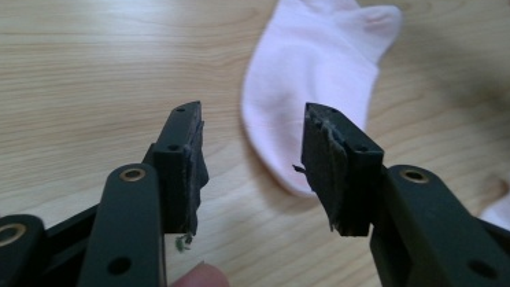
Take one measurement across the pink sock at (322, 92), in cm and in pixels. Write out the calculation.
Physical size ≈ 7.6 cm
Opposite edges: (250, 66), (366, 108)
Apparent size = sqrt((366 - 250)^2 + (108 - 66)^2) = 123 px
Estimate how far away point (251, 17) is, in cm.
20.4
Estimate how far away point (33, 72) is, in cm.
13.4
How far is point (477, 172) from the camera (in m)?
0.18
